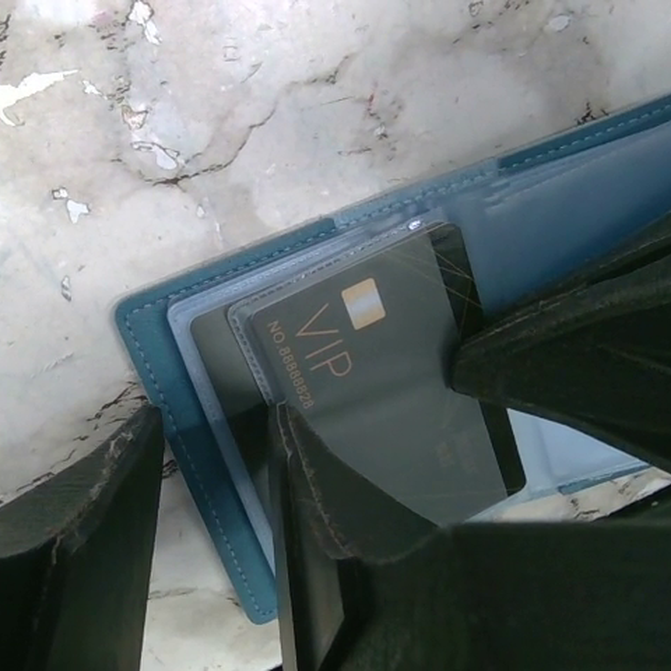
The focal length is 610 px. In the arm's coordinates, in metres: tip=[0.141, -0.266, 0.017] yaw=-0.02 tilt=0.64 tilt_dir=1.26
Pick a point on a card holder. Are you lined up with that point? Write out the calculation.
Card holder: at (643, 175)
Where the gripper would land, going straight down: (216, 415)
Offset right in the picture ≈ 0.102 m
Offset up in the picture ≈ 0.058 m
Picture right, in the arm's axes = (cos(yaw), sin(yaw)) = (cos(-0.02), sin(-0.02)) = (1.000, -0.020)
Picture up, in the arm's axes = (-sin(yaw), cos(yaw)) = (0.020, 1.000)
Move = offset right × picture right + offset up × picture up = 0.102 × (1.000, -0.020) + 0.058 × (0.020, 1.000) = (0.103, 0.056) m
New position = tip + move = (0.141, -0.266) + (0.103, 0.056) = (0.244, -0.210) m
Length of the move = √(0.103² + 0.056²) = 0.117 m
Lined up (within 0.02 m)? 0.117 ≥ 0.02, so no
